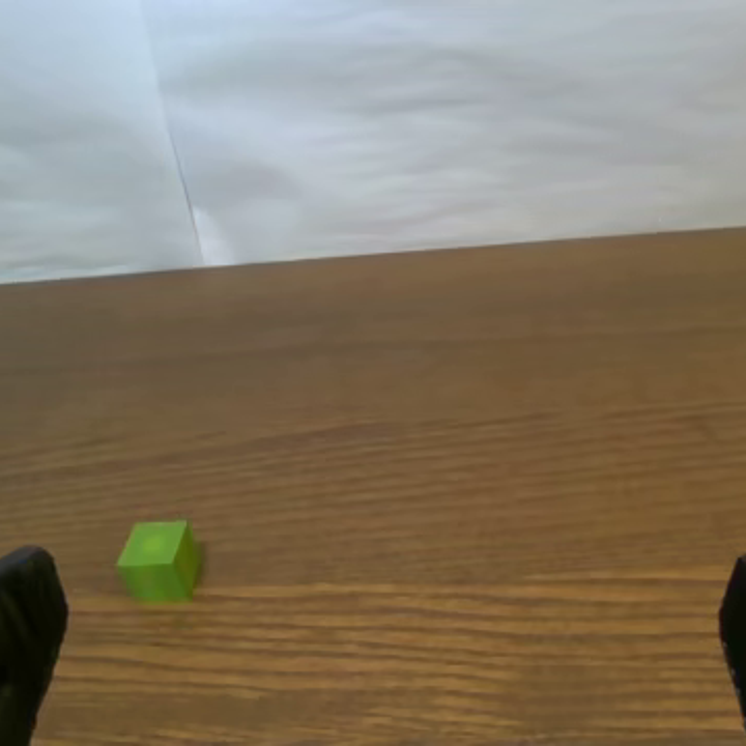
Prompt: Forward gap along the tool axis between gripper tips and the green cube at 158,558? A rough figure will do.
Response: Close to 14 centimeters.

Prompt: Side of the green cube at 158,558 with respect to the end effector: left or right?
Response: left

